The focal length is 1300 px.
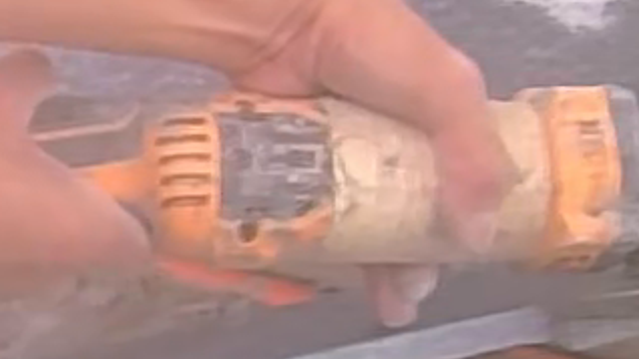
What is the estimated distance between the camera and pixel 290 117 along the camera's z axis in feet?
1.62

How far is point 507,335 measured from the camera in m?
0.58

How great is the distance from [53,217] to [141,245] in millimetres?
47

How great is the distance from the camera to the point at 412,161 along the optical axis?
19.35 inches

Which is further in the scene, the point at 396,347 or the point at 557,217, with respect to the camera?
the point at 396,347

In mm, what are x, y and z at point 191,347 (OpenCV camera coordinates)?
(-59, 77, 594)

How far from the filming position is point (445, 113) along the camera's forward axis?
47.9cm

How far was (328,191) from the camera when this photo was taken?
48.5cm

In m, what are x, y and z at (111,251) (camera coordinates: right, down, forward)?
(-0.077, 0.027, 0.479)

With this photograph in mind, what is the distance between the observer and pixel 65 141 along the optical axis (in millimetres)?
479

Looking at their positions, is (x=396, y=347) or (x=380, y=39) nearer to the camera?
(x=380, y=39)

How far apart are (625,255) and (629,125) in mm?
53

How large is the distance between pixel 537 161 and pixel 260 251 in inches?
4.41

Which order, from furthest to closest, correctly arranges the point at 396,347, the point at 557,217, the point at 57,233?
1. the point at 396,347
2. the point at 557,217
3. the point at 57,233

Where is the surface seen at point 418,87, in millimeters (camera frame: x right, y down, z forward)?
(36, -34, 480)

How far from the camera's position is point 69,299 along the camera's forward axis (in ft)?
2.47

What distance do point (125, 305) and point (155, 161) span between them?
11.53 inches

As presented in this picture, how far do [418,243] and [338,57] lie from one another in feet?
0.26

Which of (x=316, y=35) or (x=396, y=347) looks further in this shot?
(x=396, y=347)

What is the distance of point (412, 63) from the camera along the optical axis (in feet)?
1.57

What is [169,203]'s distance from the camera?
476 millimetres

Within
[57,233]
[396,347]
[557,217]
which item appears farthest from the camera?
[396,347]

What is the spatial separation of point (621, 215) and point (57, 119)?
0.715 ft
